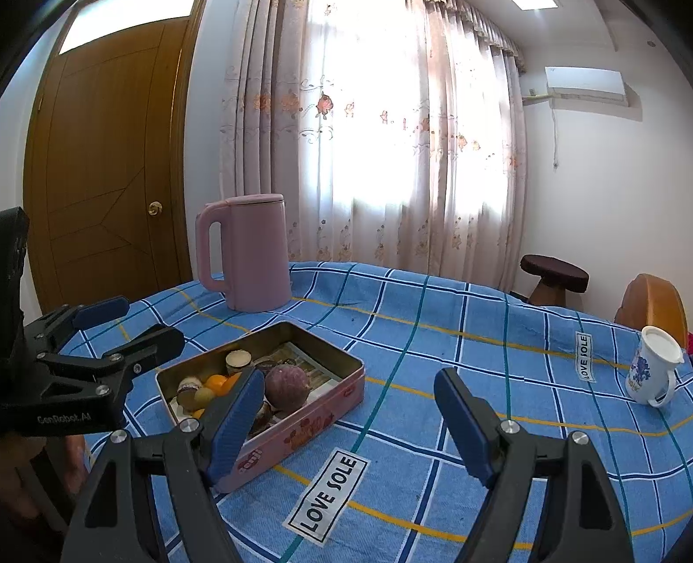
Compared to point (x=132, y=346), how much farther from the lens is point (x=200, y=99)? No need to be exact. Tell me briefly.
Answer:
The distance from the camera to point (x=200, y=99) exceeds that to point (x=132, y=346) by 70 cm.
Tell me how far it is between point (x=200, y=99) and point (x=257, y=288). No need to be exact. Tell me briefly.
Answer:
Taking depth into account, point (x=200, y=99) and point (x=257, y=288) are 94 cm apart.
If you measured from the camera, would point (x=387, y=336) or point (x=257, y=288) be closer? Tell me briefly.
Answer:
Between point (x=257, y=288) and point (x=387, y=336), the nearer to the camera turns out to be point (x=387, y=336).
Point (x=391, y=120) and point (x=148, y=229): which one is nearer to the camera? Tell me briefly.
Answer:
In the comparison between point (x=391, y=120) and point (x=148, y=229), the closer to the camera is point (x=148, y=229).
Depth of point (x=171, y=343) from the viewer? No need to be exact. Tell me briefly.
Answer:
Point (x=171, y=343) has a depth from the camera of 13 cm.
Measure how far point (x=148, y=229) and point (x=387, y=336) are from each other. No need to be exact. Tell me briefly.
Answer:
Going straight from point (x=148, y=229) to point (x=387, y=336) covers 104 cm.
